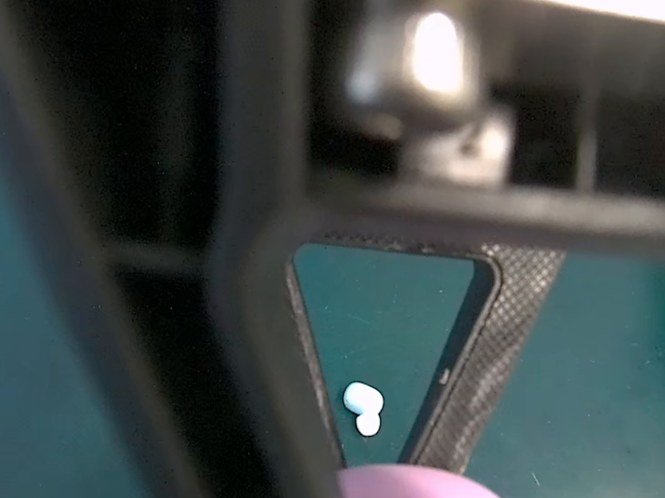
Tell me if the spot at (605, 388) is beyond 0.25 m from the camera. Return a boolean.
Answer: True
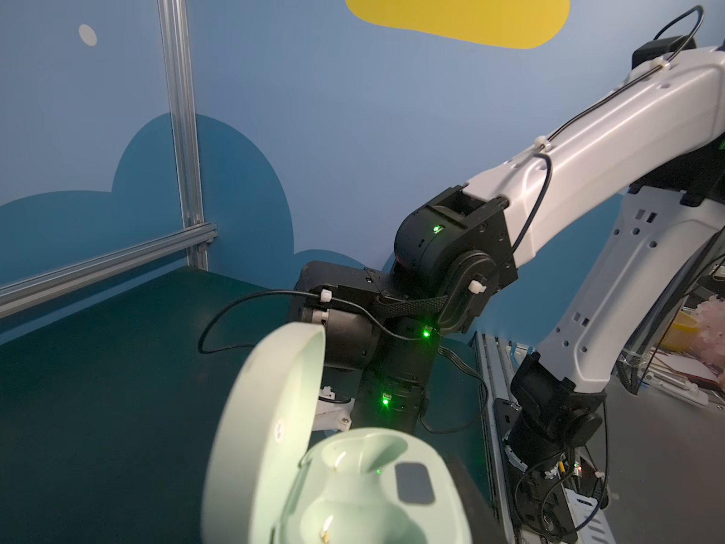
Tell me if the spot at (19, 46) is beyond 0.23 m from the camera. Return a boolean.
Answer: True
